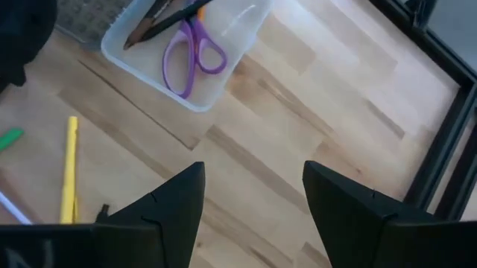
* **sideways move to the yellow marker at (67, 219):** Left 0.187m.
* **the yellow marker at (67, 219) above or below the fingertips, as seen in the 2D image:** Below.
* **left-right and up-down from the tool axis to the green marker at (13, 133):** Left 0.246m, then down 0.033m.
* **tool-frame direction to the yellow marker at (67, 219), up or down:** Down.
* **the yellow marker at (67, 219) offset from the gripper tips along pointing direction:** 0.107m.
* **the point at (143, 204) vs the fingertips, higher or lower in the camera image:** Lower.
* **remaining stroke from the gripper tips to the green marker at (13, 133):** 0.141m.
